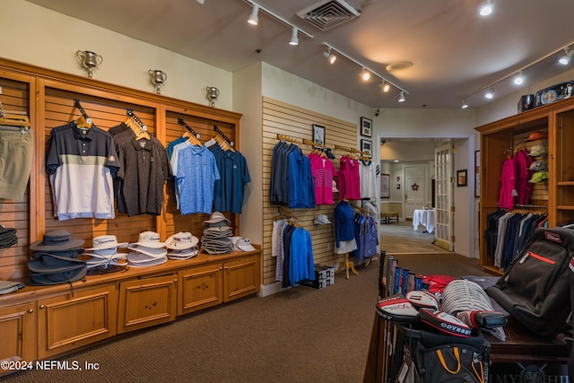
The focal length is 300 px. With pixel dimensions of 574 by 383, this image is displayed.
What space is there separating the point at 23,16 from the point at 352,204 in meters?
5.06

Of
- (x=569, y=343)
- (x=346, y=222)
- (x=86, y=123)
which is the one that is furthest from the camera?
(x=346, y=222)

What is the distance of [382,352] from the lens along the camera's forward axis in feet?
5.48

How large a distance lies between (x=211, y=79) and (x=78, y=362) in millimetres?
3550

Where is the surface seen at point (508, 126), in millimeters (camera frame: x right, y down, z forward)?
(3423, -1000, 4672)

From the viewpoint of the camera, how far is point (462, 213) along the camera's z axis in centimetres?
655

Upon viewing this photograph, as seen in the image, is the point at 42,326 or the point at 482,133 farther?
the point at 482,133

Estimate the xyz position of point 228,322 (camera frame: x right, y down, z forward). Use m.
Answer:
(-0.64, 1.42, 3.27)

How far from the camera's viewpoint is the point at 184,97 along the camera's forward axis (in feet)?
13.0

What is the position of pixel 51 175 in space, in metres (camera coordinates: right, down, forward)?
(-2.18, -0.15, 2.80)

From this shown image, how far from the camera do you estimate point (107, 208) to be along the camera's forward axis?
3.02m

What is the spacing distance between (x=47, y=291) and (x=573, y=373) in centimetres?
328

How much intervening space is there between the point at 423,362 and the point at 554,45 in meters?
4.49

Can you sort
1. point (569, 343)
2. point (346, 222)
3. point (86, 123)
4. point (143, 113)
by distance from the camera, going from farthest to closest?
point (346, 222) > point (143, 113) > point (86, 123) > point (569, 343)

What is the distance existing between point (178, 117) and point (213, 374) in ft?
9.69

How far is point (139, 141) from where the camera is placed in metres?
3.32

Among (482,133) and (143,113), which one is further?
(482,133)

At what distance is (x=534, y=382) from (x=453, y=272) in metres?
4.36

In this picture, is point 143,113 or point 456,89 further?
point 456,89

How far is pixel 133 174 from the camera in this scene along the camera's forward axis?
3.22 m

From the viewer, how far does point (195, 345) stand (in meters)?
2.78

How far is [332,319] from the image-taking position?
3.37m

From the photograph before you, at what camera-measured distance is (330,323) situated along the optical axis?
328 cm
